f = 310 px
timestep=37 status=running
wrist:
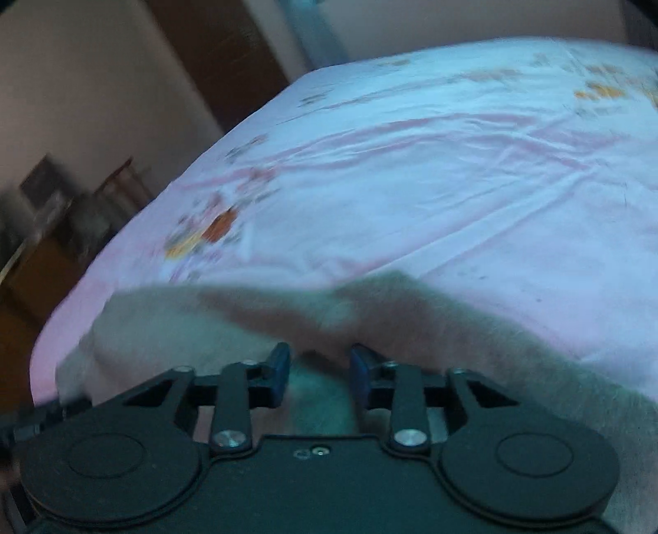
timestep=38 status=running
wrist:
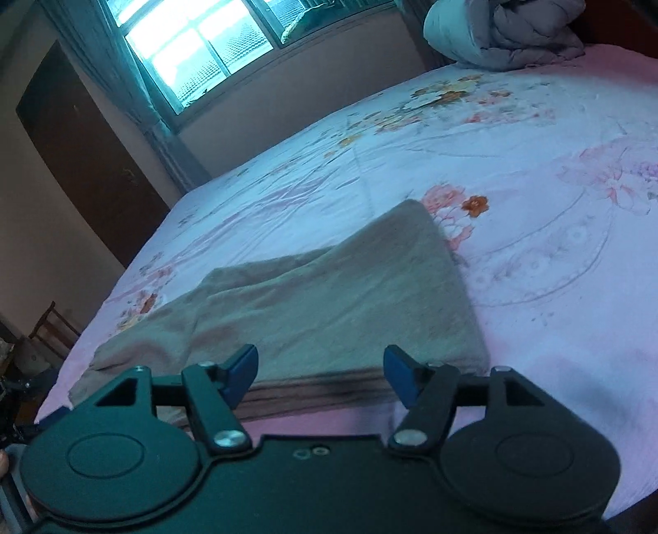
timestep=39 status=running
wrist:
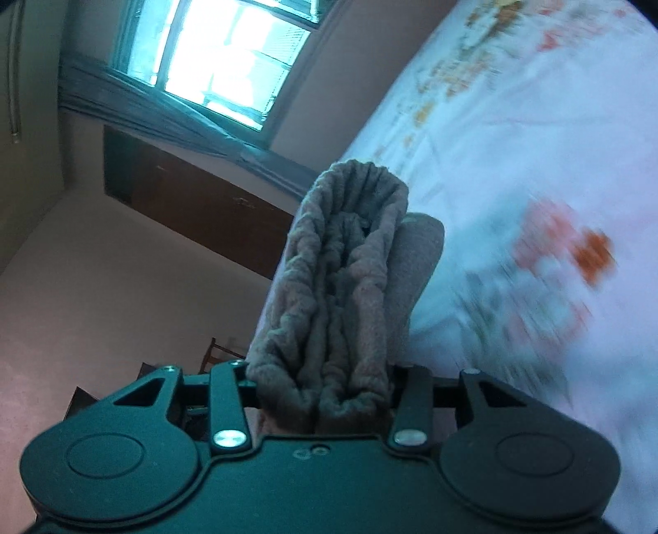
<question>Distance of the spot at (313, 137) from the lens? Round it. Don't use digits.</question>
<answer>one hundred seventy-one centimetres</answer>
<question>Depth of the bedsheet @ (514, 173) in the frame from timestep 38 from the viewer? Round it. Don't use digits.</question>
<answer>twenty-eight centimetres</answer>
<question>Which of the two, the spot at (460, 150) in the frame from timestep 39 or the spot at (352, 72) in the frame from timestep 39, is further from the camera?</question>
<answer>the spot at (352, 72) in the frame from timestep 39</answer>
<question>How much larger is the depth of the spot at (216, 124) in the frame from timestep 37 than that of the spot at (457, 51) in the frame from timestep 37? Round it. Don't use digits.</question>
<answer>one hundred forty-nine centimetres</answer>
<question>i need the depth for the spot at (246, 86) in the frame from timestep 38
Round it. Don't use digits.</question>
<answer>one hundred forty-eight centimetres</answer>
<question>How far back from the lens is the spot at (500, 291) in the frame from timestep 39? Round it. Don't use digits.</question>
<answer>twenty centimetres</answer>
